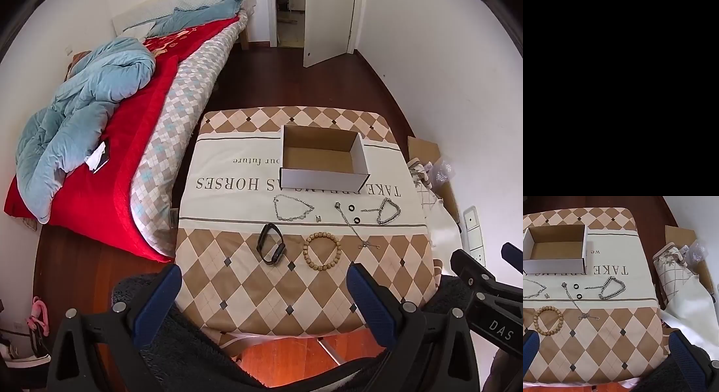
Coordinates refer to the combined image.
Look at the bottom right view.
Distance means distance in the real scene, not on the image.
Measured point to point, the point at <654, 259> and the point at <565, 272> are 61 cm apart.
Looking through the camera, the open white cardboard box @ <552, 265> is about 36 cm away.
The cloth-covered table @ <605, 342> lies at roughly 36 cm from the camera.
Of the point at <629, 346> and the point at <639, 234>, the camera is closer to the point at <629, 346>.
The direct distance between the cloth-covered table @ <605, 342> and the open white cardboard box @ <552, 265> works out to 23 cm.
